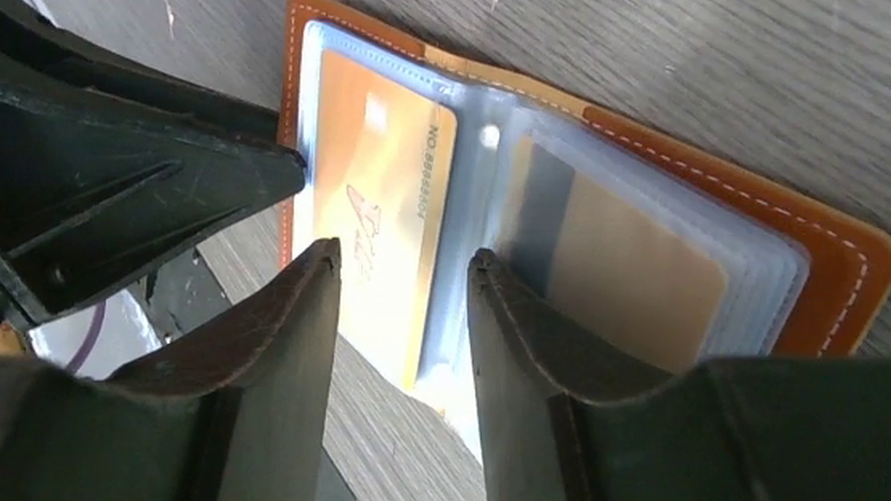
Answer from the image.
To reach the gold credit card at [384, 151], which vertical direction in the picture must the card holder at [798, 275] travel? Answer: up
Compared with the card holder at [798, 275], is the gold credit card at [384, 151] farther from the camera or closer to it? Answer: farther
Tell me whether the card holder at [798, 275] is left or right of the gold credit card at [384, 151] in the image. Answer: right
